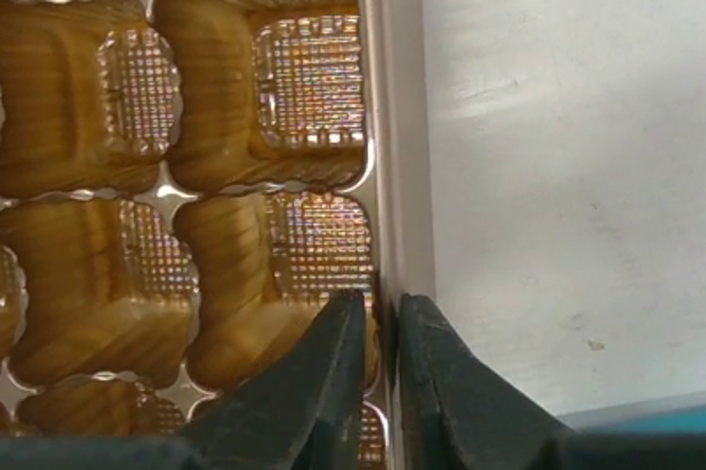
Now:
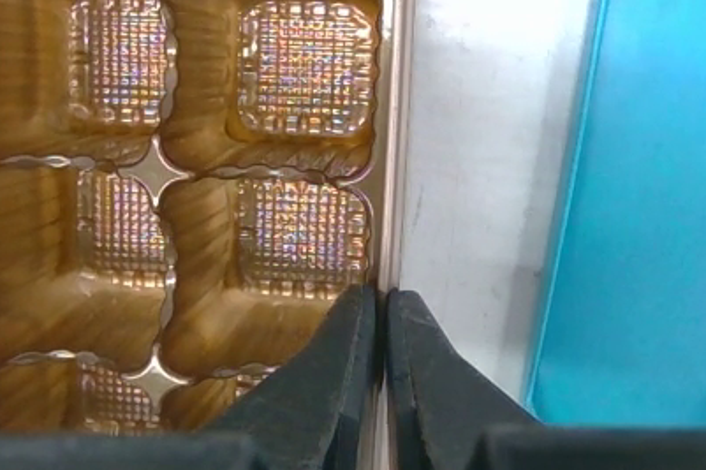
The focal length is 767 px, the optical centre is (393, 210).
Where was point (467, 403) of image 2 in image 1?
on the gripper
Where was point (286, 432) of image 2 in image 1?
on the gripper
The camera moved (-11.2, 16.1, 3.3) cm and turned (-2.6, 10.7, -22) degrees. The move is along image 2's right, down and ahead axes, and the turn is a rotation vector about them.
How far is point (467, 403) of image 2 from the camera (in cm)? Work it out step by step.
Same point in image 1: it moves with the camera, so can't triangulate
Depth by eye ≈ 8.8 cm
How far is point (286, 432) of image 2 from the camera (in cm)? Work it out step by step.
Same point in image 1: it moves with the camera, so can't triangulate
Depth by eye ≈ 7.9 cm
